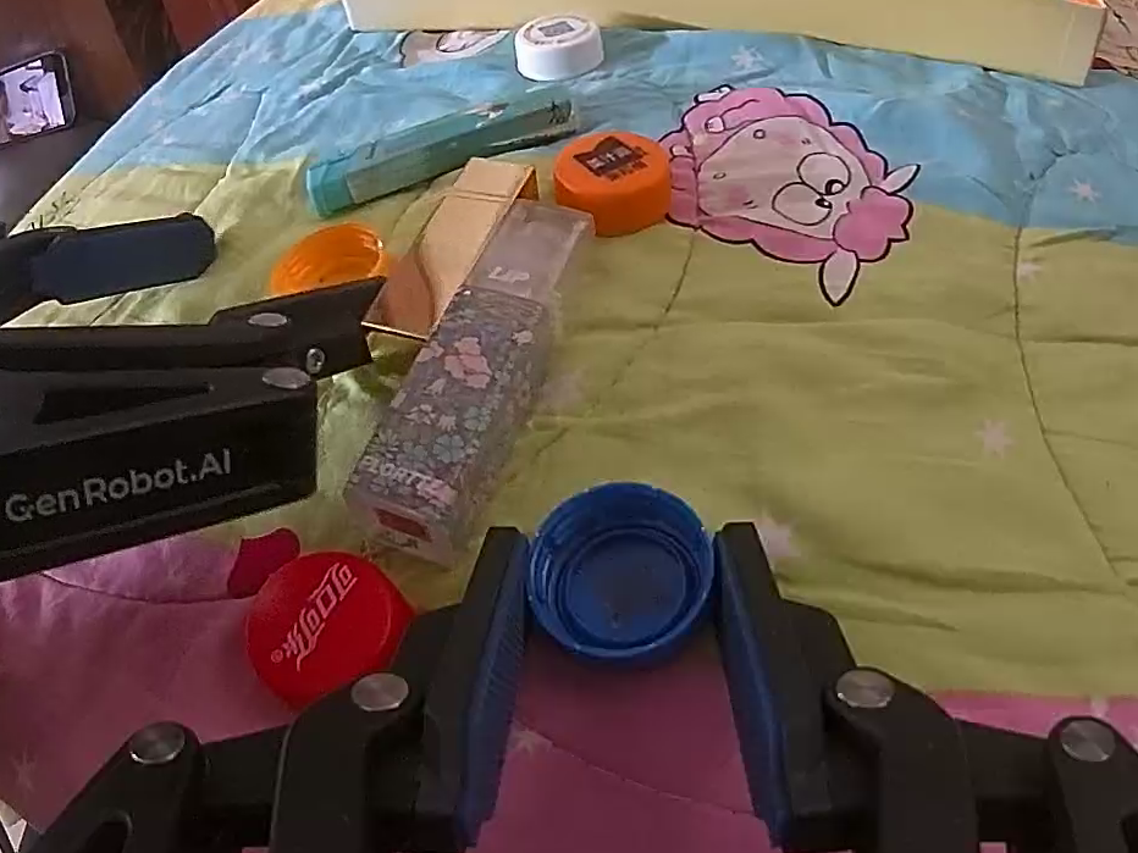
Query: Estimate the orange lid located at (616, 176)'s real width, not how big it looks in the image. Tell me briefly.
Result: Probably around 2.8 centimetres.
